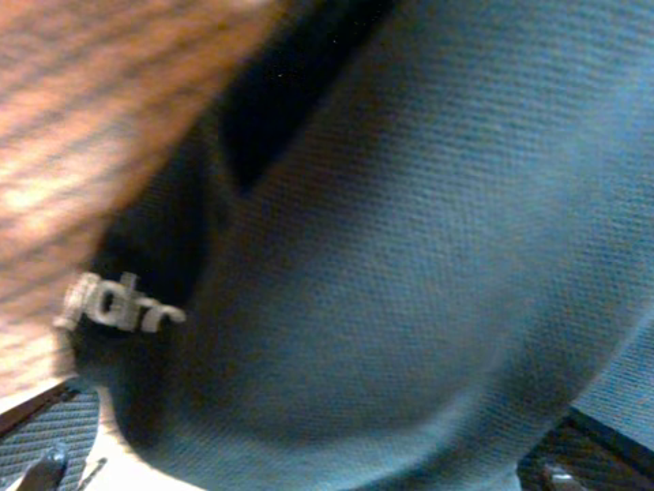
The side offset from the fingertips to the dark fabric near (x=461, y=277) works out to 26 mm to the right.
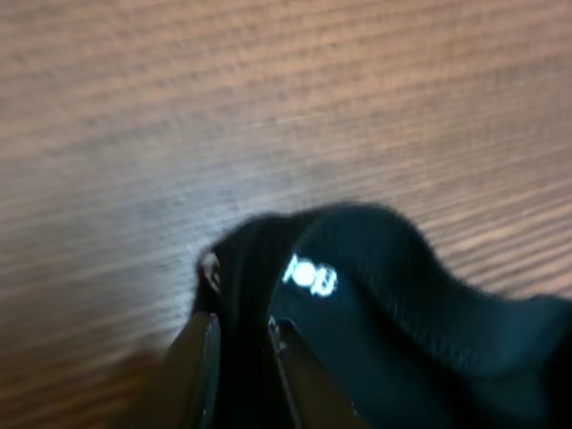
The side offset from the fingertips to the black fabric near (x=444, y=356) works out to 59 mm to the right.
